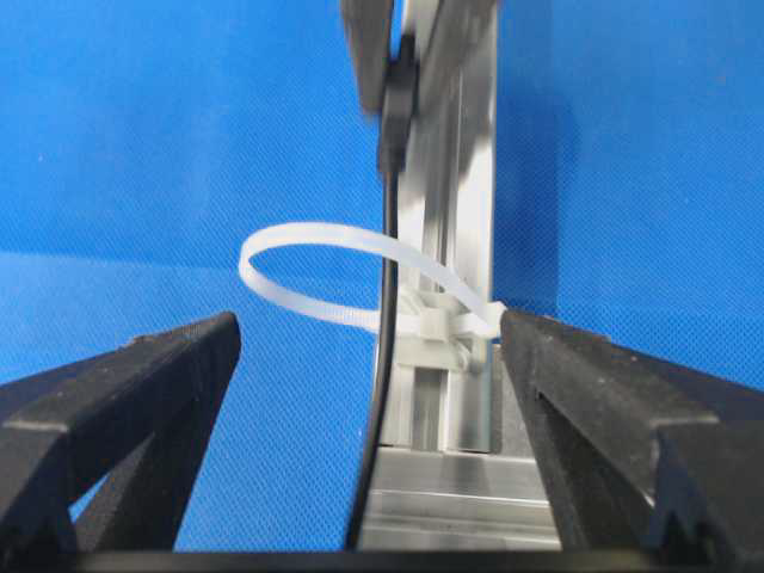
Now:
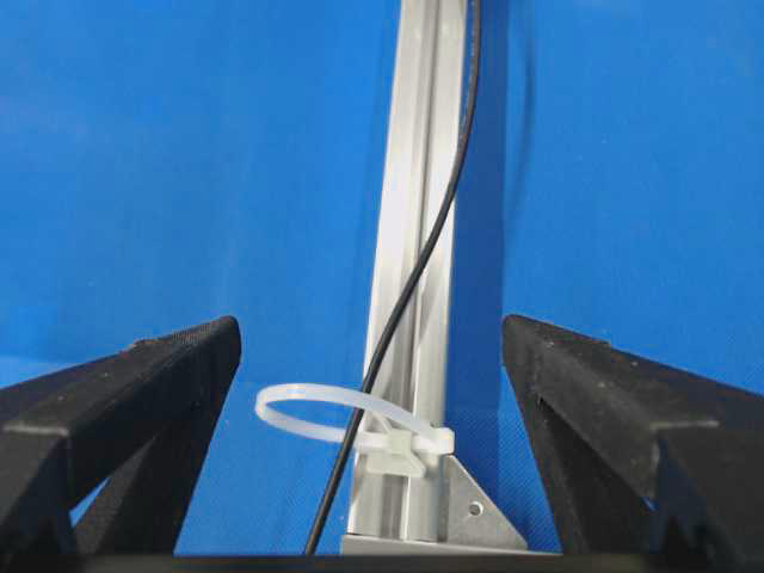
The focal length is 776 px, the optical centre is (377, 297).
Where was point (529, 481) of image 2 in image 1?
hidden
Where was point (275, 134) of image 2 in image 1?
out of view
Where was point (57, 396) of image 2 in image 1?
on the gripper
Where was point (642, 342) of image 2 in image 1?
[737, 213]
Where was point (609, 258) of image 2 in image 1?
[689, 116]
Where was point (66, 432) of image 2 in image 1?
on the gripper
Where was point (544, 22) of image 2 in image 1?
out of view
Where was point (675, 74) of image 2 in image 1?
out of view
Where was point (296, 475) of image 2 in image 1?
[302, 383]
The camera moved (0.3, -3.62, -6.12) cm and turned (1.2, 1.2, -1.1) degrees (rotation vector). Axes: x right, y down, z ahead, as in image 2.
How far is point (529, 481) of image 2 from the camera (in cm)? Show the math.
Same point in image 1: hidden, so can't triangulate
Estimated depth ≈ 28.1 cm
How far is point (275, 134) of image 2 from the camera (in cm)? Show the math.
Same point in image 1: out of view, so can't triangulate
Estimated depth ≈ 35.1 cm
